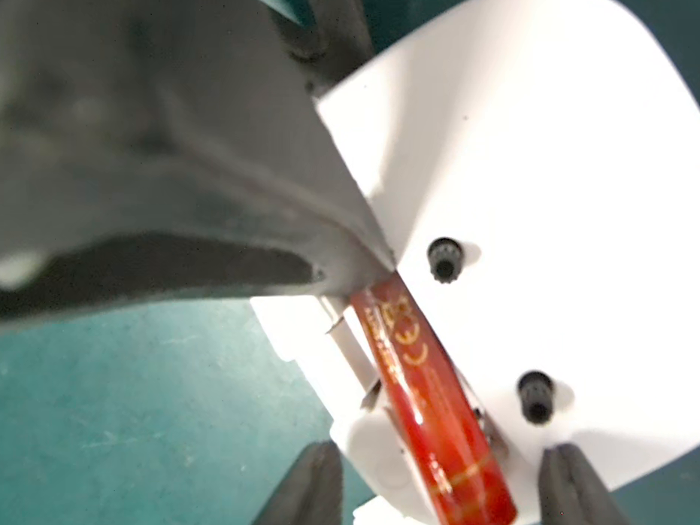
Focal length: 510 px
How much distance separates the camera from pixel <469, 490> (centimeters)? around 10.6 cm
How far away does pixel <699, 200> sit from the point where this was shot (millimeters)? around 89 mm
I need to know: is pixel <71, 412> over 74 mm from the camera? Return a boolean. true
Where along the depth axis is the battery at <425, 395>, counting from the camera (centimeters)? around 10.7 cm
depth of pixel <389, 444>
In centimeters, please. around 11.9 cm
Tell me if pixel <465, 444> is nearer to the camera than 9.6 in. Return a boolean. true
